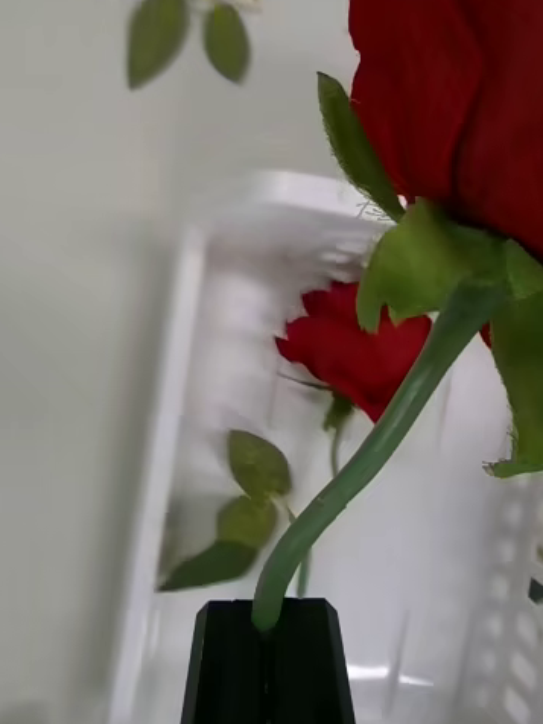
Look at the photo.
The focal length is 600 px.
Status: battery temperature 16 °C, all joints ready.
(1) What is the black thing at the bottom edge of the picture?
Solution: It looks like the gripper's jaws, holding a green stem.
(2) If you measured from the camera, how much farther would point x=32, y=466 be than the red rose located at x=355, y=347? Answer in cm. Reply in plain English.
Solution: The camera's distance to point x=32, y=466 is greater than its distance to the red rose located at x=355, y=347 by 5.0 centimetres.
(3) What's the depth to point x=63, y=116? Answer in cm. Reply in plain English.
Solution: Point x=63, y=116 sits 34.6 centimetres from the camera.
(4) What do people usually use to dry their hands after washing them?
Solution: A towel
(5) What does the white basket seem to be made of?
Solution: It seems to be made of white plastic.
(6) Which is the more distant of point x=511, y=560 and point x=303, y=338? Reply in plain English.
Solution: Of point x=511, y=560 and point x=303, y=338, the one with the larger depth is point x=511, y=560.
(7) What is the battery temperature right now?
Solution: 16 °C
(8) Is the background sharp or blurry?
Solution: Somewhat blurry
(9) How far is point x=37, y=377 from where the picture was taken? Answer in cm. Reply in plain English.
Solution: The camera is separated from point x=37, y=377 by 36.1 centimetres.
